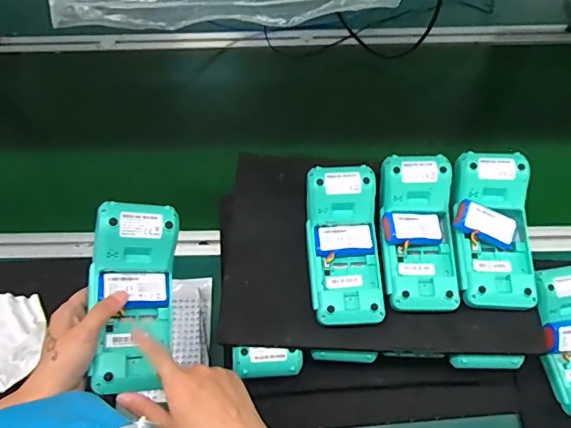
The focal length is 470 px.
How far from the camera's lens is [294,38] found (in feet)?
2.996

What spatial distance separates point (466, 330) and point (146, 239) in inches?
13.77

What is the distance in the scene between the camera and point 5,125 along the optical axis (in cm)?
107.3

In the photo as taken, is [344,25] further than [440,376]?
Yes

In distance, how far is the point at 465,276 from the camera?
1.695 ft

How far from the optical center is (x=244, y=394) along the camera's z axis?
1.309 feet

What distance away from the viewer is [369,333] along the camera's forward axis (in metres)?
0.514

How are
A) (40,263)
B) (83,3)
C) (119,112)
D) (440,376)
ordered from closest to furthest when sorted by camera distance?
(83,3), (440,376), (40,263), (119,112)

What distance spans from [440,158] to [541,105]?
0.791m

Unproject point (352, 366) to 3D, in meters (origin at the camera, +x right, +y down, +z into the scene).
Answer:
(0.082, 0.187, 0.575)

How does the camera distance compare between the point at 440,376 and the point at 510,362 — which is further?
the point at 440,376

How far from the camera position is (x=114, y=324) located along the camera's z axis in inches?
17.84

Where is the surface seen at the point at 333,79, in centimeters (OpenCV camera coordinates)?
(9.6, -27.2, 94.9)

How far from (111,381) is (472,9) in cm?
89.0

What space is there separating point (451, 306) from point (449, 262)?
0.173 ft

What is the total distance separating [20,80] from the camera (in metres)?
1.009

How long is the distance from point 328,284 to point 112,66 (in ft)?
2.402

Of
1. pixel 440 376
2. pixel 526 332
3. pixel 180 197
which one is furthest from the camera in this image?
pixel 180 197

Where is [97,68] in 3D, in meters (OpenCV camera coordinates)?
(-0.398, -0.308, 0.996)

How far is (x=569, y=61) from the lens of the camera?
1.070 metres

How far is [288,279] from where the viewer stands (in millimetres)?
545

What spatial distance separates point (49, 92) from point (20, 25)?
0.169m

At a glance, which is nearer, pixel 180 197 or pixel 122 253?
pixel 122 253
